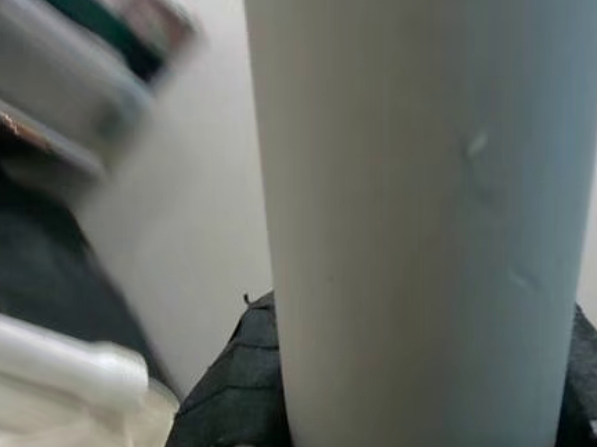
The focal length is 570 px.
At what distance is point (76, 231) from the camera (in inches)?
34.77

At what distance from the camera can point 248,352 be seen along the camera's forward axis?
0.074 metres

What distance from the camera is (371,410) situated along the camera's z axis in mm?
56

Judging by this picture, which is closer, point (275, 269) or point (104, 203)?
point (275, 269)

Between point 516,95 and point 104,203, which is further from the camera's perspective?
point 104,203

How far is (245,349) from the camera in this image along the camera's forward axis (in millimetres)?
74

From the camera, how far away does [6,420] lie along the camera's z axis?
1.315 feet

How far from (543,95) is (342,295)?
0.027 m

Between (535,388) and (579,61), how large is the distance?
33 millimetres

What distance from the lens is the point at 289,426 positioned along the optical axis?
0.215 feet

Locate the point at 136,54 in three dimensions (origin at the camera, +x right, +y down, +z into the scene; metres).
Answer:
(-0.243, -0.253, 0.879)

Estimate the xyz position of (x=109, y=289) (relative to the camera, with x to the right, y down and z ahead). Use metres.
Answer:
(-0.264, 0.094, 0.821)

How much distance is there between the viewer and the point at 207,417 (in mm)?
65

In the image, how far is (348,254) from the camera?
0.178 ft

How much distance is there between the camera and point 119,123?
89.8cm

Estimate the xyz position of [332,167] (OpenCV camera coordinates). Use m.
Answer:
(0.003, -0.005, 0.054)

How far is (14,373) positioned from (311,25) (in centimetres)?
40.8

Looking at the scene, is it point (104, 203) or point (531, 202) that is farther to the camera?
point (104, 203)

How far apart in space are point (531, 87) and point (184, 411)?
5.2cm

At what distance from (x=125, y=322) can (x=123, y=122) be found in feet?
1.047
